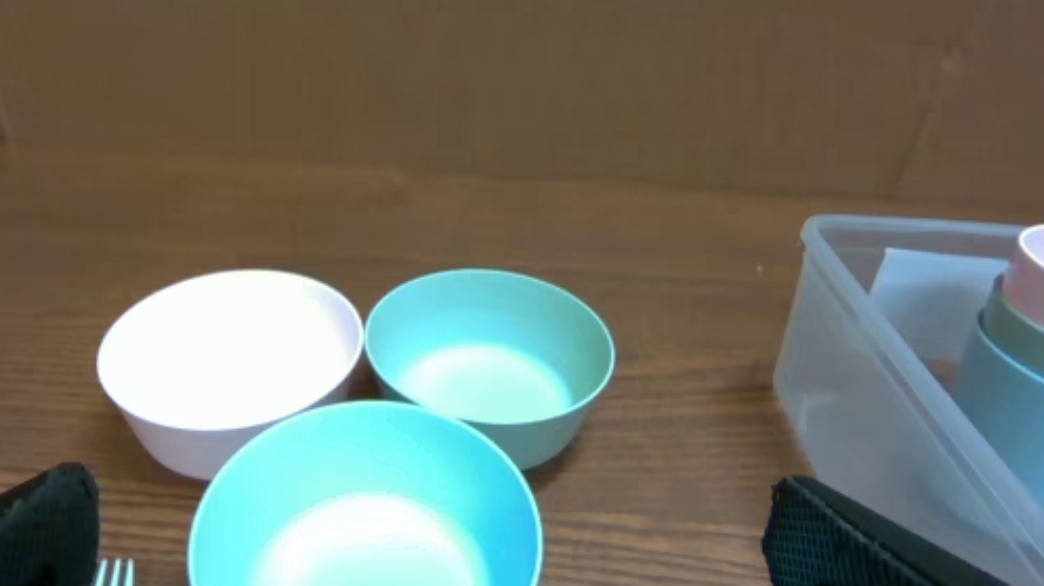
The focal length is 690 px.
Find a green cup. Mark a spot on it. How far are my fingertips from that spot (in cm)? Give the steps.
Where the fingertips would meet: at (432, 500), depth ≈ 9.5 cm
Green cup: at (490, 347), depth ≈ 38.6 cm
Ahead = object depth − fingertip depth = 38.6 − 9.5 = 29.1 cm
Right of the fingertips ≈ 3.0 cm
Down from the fingertips ≈ 1.6 cm
Distance = √(ahead² + right² + down²) = √(29.1² + 3.0² + 1.6²) = 29.3 cm
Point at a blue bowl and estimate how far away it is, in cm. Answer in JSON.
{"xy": [364, 536], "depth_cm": 27.7}
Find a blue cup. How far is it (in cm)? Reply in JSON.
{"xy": [1040, 423], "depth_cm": 25.8}
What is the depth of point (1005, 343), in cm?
26.8
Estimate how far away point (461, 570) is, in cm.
26.5
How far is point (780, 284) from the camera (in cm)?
47.6
